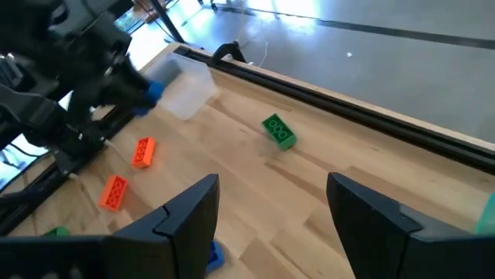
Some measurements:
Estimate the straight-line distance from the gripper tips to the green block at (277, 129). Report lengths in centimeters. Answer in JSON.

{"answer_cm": 33}

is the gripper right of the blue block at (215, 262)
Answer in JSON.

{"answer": true}

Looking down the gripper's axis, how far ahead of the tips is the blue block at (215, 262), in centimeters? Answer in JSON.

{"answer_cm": 17}

